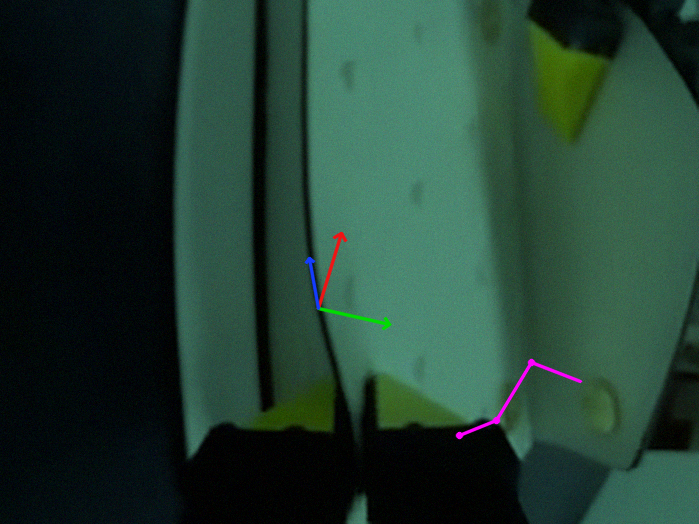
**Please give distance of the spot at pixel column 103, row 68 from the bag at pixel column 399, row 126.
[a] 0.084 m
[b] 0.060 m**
[a] 0.084 m

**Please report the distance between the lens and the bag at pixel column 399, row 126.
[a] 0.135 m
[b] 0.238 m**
[a] 0.135 m

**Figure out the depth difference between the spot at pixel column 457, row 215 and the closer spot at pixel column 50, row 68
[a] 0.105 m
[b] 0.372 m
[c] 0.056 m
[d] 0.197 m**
[c] 0.056 m

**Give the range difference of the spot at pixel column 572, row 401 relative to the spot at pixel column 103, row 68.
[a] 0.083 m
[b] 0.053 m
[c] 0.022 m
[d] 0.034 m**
[b] 0.053 m

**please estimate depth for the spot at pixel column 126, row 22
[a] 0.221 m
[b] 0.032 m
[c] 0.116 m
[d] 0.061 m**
[c] 0.116 m

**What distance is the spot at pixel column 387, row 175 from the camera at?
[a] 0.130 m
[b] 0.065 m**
[a] 0.130 m

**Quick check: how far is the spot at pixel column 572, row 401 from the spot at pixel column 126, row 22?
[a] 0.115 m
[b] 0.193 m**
[b] 0.193 m

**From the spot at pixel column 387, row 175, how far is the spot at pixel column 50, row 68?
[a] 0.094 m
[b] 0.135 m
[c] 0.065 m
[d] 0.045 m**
[a] 0.094 m

